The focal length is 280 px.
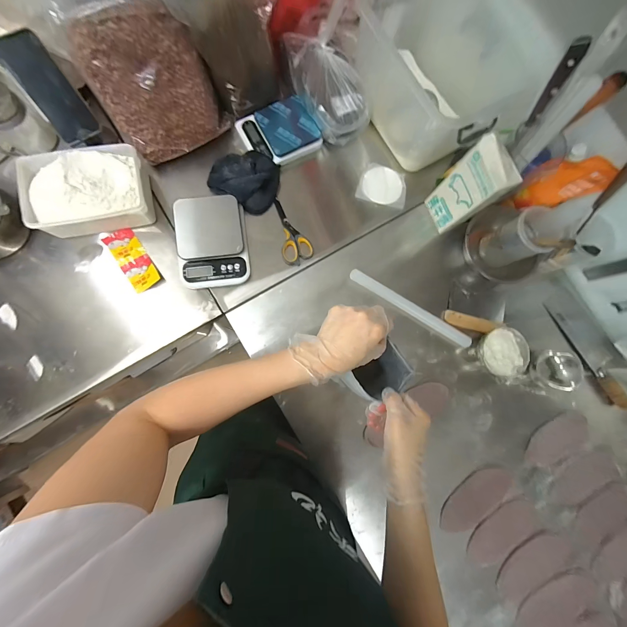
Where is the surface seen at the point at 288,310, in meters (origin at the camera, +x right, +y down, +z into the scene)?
(-0.056, -0.008, 0.630)

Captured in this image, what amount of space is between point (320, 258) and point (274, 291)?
0.13m

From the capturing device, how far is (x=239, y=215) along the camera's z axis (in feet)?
2.06

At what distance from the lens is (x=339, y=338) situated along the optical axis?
0.35m

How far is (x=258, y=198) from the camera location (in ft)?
2.09

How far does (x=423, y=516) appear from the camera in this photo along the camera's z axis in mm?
341

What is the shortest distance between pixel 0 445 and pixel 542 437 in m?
1.81

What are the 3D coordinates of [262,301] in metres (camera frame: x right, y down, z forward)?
(-0.116, -0.027, 0.632)

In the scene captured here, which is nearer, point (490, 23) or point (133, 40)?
point (133, 40)

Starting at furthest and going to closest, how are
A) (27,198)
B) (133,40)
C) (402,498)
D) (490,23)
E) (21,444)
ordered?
1. (21,444)
2. (490,23)
3. (27,198)
4. (133,40)
5. (402,498)

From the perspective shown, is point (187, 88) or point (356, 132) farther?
point (356, 132)

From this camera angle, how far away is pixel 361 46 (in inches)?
24.34

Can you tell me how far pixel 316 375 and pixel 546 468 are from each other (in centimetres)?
68.4

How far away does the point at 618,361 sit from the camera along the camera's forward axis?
69.2 cm

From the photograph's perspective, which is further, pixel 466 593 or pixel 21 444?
pixel 21 444

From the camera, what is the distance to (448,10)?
645mm

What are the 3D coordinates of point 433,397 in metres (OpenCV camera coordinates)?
(0.282, 0.197, 0.655)

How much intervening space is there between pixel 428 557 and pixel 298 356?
0.28m

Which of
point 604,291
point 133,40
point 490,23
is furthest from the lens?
point 604,291

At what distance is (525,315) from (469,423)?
344mm

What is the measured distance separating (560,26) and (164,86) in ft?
2.39

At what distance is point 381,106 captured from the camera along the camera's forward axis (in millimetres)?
651

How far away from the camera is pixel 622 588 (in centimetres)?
63.9
